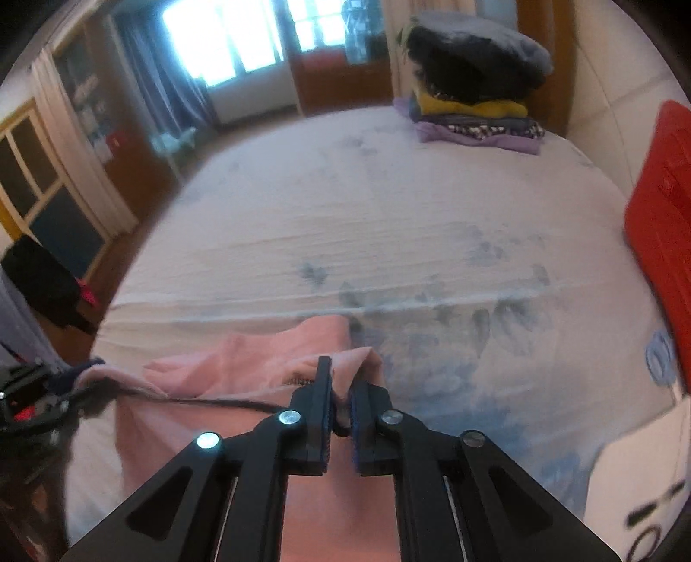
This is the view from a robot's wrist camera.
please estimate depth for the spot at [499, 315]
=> ~7.5 in
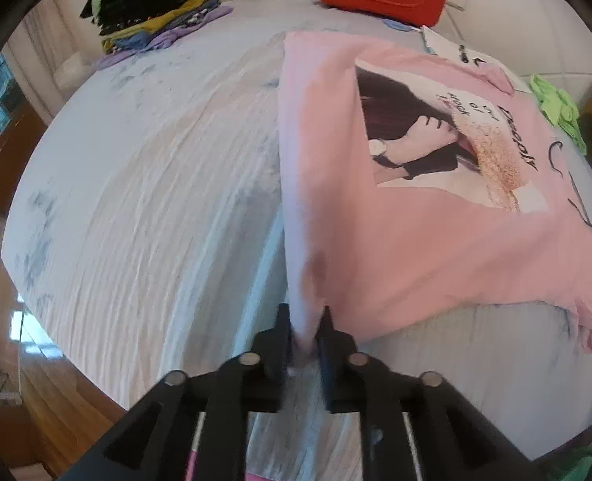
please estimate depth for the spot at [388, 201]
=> ~6.1 in
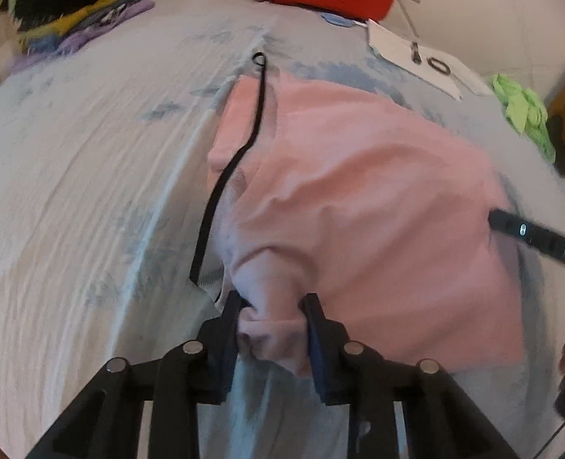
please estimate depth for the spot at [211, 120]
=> ~7.0 in
